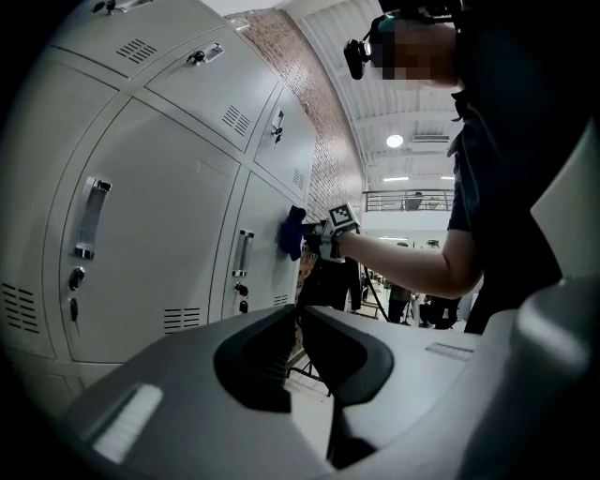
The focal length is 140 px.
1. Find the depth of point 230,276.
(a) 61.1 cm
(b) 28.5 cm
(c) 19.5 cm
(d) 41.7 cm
b
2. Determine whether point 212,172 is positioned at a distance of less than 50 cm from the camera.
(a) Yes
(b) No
a
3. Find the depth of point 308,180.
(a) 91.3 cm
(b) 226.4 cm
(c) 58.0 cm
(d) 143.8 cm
c
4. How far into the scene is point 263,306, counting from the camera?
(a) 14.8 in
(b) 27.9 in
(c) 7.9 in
a
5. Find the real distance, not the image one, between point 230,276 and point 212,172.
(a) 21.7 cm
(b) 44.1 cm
a
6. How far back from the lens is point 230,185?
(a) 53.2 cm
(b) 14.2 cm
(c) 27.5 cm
c
